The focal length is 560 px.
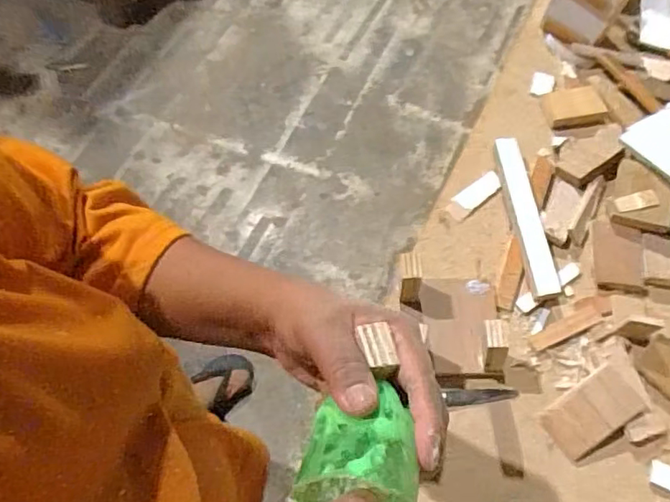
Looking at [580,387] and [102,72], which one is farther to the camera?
[102,72]

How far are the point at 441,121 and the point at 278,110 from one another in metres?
0.55

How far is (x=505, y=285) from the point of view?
59.6 cm

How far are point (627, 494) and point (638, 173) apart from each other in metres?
0.35

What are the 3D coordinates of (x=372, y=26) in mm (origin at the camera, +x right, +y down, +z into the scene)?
(148, -868, 2193)

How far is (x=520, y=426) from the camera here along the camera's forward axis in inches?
20.62

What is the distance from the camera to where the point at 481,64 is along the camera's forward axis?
2005 millimetres

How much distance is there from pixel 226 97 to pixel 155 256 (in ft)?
5.56

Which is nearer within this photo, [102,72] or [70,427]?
[70,427]

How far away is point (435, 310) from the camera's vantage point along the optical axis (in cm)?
57.3

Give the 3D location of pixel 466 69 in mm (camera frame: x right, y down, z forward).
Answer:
(473, -652, 2004)

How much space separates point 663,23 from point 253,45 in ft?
5.20

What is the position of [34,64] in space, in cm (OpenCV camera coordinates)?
(-102.2, -63.5, 200.6)

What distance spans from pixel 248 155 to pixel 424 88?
0.67 meters

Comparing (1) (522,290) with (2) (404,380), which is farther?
(1) (522,290)

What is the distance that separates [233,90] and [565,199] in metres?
1.58

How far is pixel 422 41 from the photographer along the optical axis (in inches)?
84.25

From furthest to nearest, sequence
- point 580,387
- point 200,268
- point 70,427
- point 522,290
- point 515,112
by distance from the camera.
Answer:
point 515,112 > point 522,290 > point 580,387 > point 200,268 > point 70,427

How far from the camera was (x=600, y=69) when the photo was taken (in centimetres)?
74.8

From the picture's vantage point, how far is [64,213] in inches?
15.25

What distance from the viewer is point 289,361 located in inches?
13.93

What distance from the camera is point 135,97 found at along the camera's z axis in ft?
6.47

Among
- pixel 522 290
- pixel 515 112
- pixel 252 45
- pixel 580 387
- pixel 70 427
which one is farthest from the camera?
pixel 252 45
